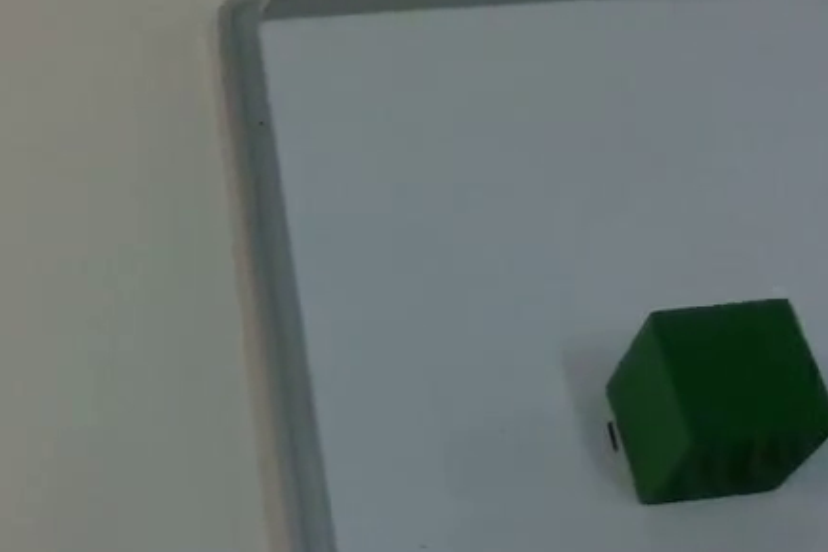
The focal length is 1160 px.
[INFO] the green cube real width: 7 centimeters.
